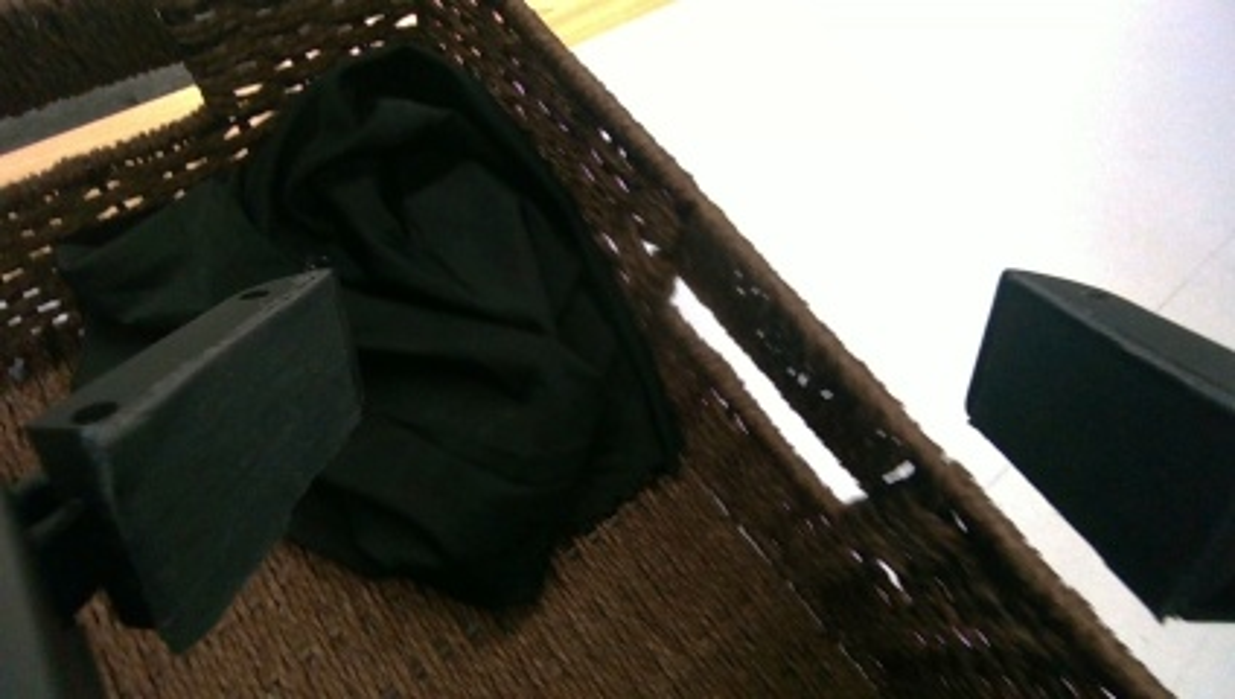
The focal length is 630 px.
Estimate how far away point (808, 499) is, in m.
0.186
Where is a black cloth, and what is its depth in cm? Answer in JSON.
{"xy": [397, 187], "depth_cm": 20.4}
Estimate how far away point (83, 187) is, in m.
0.209
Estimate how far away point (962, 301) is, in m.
0.302
